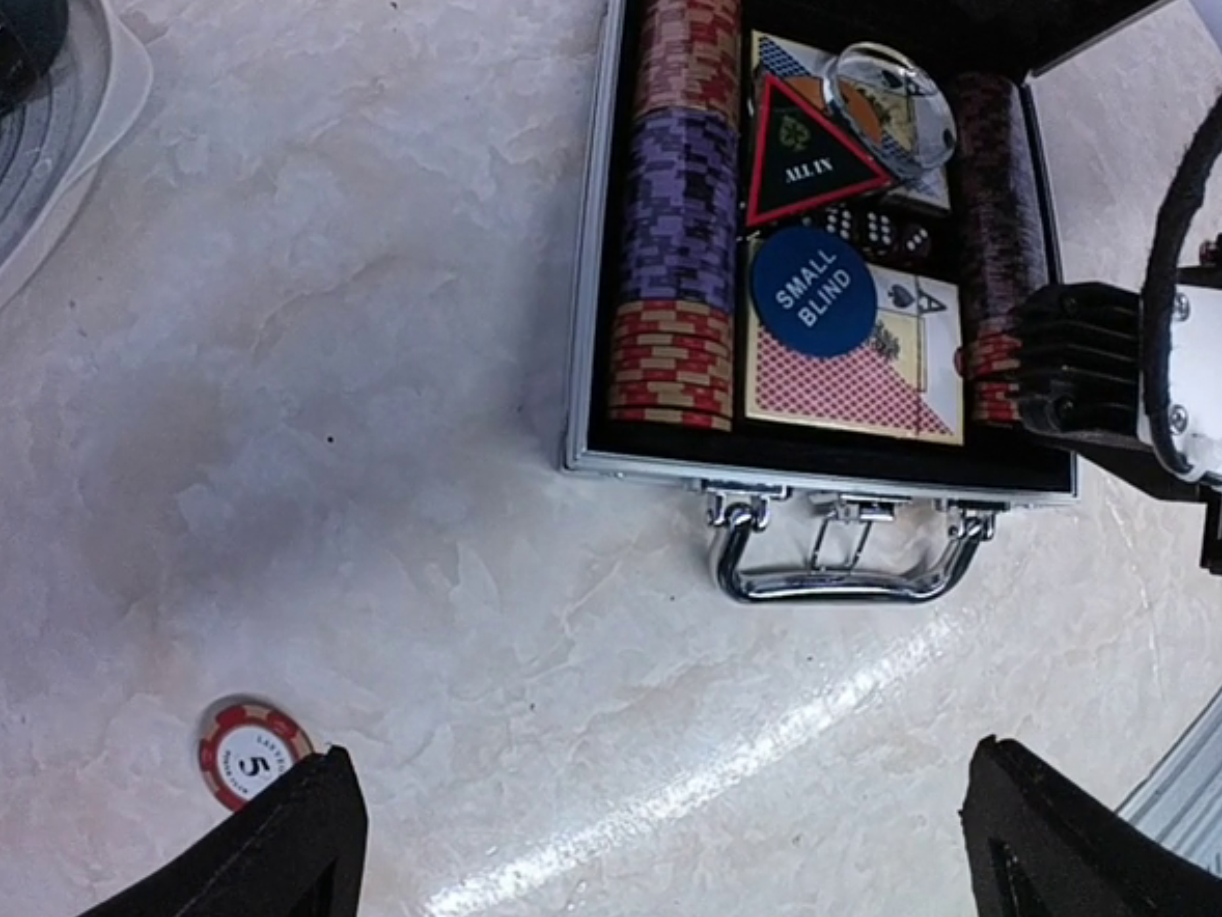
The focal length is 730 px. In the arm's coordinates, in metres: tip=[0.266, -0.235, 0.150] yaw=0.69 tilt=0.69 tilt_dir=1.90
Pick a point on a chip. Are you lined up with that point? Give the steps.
Chip: at (250, 743)
Going straight down, the gripper lands at: (537, 669)
Gap right in the picture ≈ -0.096 m
Gap up in the picture ≈ -0.026 m
Picture right, in the arm's axes = (cos(yaw), sin(yaw)) = (cos(0.69), sin(0.69)) = (0.771, 0.637)
Picture up, in the arm's axes = (-sin(yaw), cos(yaw)) = (-0.637, 0.771)
Move = gap right * picture right + gap up * picture up = -0.096 * (0.771, 0.637) + (-0.026) * (-0.637, 0.771) = (-0.057, -0.081) m
Target = tip + move = (0.266, -0.235) + (-0.057, -0.081) = (0.209, -0.316) m
Length of the move = sqrt((-0.057)^2 + (-0.081)^2) = 0.099 m
Lined up (within 0.02 m)? 0.099 >= 0.02, so no
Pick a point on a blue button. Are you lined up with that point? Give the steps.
Blue button: at (812, 289)
Going straight down, the gripper lands at: (537, 669)
Gap right in the picture ≈ 0.090 m
Gap up in the picture ≈ 0.126 m
Picture right, in the arm's axes = (cos(yaw), sin(yaw)) = (cos(0.69), sin(0.69)) = (0.771, 0.637)
Picture up, in the arm's axes = (-sin(yaw), cos(yaw)) = (-0.637, 0.771)
Move = gap right * picture right + gap up * picture up = 0.090 * (0.771, 0.637) + 0.126 * (-0.637, 0.771) = (-0.011, 0.154) m
Target = tip + move = (0.266, -0.235) + (-0.011, 0.154) = (0.255, -0.081) m
Length of the move = sqrt((-0.011)^2 + 0.154^2) = 0.154 m
Lined up (within 0.02 m)? 0.154 >= 0.02, so no
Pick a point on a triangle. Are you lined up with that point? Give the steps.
Triangle: at (808, 164)
Going straight down, the gripper lands at: (537, 669)
Gap right in the picture ≈ 0.088 m
Gap up in the picture ≈ 0.170 m
Picture right, in the arm's axes = (cos(yaw), sin(yaw)) = (cos(0.69), sin(0.69)) = (0.771, 0.637)
Picture up, in the arm's axes = (-sin(yaw), cos(yaw)) = (-0.637, 0.771)
Move = gap right * picture right + gap up * picture up = 0.088 * (0.771, 0.637) + 0.170 * (-0.637, 0.771) = (-0.040, 0.187) m
Target = tip + move = (0.266, -0.235) + (-0.040, 0.187) = (0.226, -0.048) m
Length of the move = sqrt((-0.040)^2 + 0.187^2) = 0.191 m
Lined up (within 0.02 m)? 0.191 >= 0.02, so no
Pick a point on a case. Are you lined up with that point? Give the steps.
Case: at (1007, 7)
Going straight down, the gripper lands at: (537, 669)
Gap right in the picture ≈ 0.191 m
Gap up in the picture ≈ 0.265 m
Picture right, in the arm's axes = (cos(yaw), sin(yaw)) = (cos(0.69), sin(0.69)) = (0.771, 0.637)
Picture up, in the arm's axes = (-sin(yaw), cos(yaw)) = (-0.637, 0.771)
Move = gap right * picture right + gap up * picture up = 0.191 * (0.771, 0.637) + 0.265 * (-0.637, 0.771) = (-0.022, 0.326) m
Target = tip + move = (0.266, -0.235) + (-0.022, 0.326) = (0.244, 0.091) m
Length of the move = sqrt((-0.022)^2 + 0.326^2) = 0.327 m
Lined up (within 0.02 m)? 0.327 >= 0.02, so no
